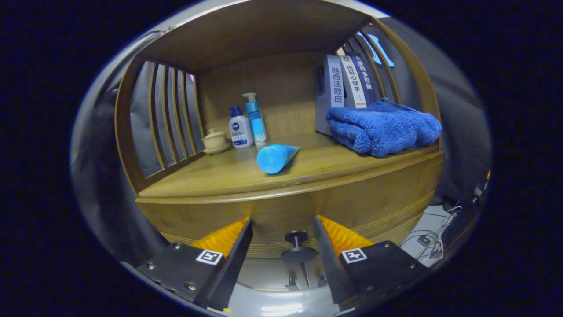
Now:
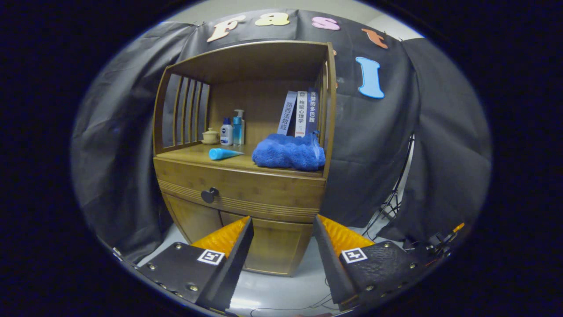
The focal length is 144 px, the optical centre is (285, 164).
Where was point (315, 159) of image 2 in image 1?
[437, 127]
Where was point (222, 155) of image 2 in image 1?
[287, 156]
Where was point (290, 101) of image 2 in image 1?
[335, 67]
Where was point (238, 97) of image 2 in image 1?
[240, 80]
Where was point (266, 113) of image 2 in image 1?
[286, 93]
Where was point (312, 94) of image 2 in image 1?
[357, 58]
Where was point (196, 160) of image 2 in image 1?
[231, 183]
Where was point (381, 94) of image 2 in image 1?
[391, 62]
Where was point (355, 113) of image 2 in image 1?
hidden
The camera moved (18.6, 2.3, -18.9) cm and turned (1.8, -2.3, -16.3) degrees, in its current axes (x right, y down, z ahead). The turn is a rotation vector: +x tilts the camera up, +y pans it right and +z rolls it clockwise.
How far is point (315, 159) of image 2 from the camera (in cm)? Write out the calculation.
In image 1: (437, 127)
Lens distortion: too large to triangulate
Estimated depth: about 29.9 cm
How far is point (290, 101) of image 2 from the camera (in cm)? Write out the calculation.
In image 1: (335, 67)
Lens distortion: too large to triangulate
Estimated depth: about 45.2 cm
